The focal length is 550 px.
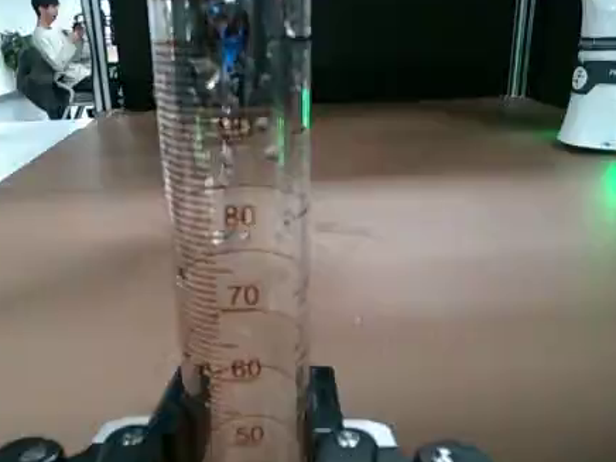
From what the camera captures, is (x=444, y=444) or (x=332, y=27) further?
(x=332, y=27)

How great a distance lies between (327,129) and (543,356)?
85.3cm

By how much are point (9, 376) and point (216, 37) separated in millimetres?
353

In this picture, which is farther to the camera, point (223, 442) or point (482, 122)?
point (482, 122)

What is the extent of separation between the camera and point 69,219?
0.660 metres

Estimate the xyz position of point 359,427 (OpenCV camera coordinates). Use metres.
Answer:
(0.011, 0.044, 0.125)

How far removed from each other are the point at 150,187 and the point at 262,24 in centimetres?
72.6

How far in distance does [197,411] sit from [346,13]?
149.0cm

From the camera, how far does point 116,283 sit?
1.629 ft

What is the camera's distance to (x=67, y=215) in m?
0.677

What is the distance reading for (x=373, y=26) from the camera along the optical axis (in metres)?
1.489

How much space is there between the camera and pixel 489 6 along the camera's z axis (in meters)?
1.508

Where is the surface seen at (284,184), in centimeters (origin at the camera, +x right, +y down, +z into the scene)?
(-0.5, -0.9, 10.8)

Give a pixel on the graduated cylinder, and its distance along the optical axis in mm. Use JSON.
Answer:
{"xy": [240, 293], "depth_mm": 114}

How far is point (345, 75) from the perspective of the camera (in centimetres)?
152.6

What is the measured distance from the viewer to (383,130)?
114.4 cm

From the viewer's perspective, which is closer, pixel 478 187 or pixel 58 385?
pixel 58 385

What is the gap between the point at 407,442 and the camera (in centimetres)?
31.0

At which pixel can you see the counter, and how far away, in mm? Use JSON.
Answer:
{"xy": [440, 250], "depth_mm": 558}
